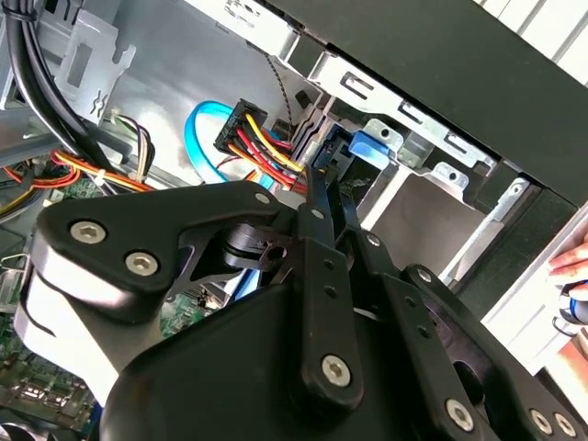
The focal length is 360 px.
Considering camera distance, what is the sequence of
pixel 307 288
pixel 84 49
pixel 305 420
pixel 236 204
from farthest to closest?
pixel 84 49 → pixel 236 204 → pixel 307 288 → pixel 305 420

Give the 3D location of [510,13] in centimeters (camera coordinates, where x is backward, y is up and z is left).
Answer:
(-27.7, 15.8, -16.8)

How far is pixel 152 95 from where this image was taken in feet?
0.951

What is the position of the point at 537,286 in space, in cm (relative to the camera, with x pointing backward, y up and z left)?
(-36.4, -6.8, -24.8)

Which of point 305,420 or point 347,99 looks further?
point 347,99

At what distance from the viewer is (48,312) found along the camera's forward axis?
7.3 cm

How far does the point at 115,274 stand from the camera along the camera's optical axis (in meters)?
0.067

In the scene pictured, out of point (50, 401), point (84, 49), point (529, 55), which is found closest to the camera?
point (529, 55)

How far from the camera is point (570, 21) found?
0.281 meters

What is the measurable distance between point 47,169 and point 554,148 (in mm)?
320

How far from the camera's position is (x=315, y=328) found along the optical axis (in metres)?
0.071

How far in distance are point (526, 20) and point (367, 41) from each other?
0.241 m

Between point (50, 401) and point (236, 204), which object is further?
point (50, 401)

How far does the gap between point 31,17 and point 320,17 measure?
12.3cm

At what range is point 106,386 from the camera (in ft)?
0.208

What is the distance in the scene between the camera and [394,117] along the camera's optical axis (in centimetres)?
13.6

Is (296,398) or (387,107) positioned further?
(387,107)

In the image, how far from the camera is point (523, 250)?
5.94 inches

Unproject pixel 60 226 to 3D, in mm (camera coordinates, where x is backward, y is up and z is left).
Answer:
(-69, -2, 45)

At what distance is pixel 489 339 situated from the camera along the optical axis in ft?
0.325

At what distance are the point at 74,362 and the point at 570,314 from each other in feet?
1.418

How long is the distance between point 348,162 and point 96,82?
176mm

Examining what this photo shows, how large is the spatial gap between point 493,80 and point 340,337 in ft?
0.361
